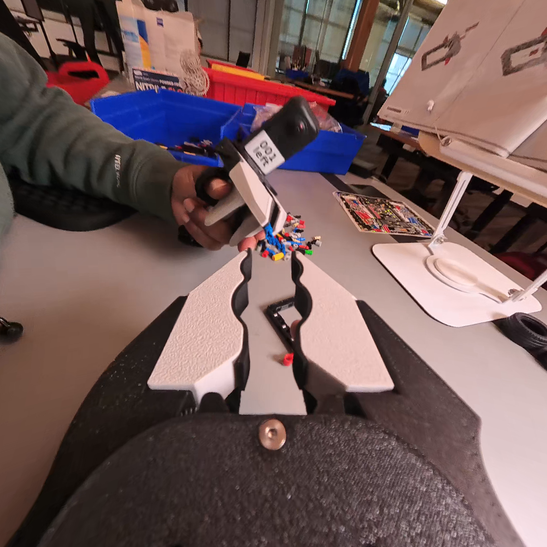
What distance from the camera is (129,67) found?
0.866 meters

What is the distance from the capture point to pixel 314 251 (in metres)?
0.351

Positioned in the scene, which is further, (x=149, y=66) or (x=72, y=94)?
(x=149, y=66)

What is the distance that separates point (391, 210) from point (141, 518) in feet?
1.974

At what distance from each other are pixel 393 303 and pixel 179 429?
30.0 centimetres

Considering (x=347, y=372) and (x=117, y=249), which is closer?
(x=347, y=372)

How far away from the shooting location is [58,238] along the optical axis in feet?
0.892

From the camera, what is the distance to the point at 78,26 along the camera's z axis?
3.191 meters

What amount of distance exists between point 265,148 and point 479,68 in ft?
0.970

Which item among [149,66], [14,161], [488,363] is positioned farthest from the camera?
[149,66]

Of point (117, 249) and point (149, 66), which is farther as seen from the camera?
point (149, 66)

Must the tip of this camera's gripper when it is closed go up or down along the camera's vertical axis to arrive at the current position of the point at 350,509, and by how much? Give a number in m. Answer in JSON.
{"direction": "down", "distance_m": 0.055}

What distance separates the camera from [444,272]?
0.349 m

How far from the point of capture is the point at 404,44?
4.830 metres

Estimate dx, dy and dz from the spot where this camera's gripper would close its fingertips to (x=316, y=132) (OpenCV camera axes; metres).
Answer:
(0.047, -0.137, 0.094)

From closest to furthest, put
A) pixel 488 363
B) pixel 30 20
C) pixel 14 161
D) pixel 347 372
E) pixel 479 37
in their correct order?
pixel 347 372, pixel 488 363, pixel 14 161, pixel 479 37, pixel 30 20

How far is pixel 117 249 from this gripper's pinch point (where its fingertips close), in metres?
0.226

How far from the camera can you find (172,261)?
27.9cm

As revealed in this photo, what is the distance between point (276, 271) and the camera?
301 millimetres

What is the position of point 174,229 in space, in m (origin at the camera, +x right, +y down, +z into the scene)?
(-0.141, -0.062, 0.327)

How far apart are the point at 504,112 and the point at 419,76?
0.584ft

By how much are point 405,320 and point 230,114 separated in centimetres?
63.9

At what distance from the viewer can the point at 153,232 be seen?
315 mm

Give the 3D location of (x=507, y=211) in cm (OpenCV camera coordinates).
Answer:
(289.5, -76.9, 283.5)

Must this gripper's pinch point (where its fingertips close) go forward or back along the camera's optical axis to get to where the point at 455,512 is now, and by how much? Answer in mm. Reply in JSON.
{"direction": "back", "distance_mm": 113}

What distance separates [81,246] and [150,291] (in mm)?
113

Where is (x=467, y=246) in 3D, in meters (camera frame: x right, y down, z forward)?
(0.391, -0.054, 0.462)
